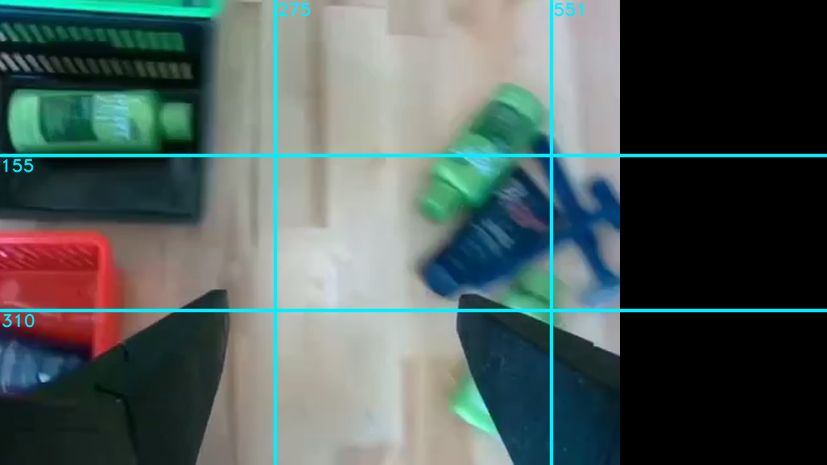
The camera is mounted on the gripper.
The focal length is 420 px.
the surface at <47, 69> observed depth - 25 centimetres.
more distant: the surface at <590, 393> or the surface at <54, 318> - The surface at <54, 318>.
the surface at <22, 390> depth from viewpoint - 20 centimetres.
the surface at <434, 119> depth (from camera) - 27 centimetres.
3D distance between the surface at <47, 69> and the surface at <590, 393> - 31 centimetres.
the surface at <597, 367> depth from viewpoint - 7 centimetres.
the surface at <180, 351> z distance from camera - 7 centimetres.
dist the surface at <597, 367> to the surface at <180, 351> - 7 centimetres.
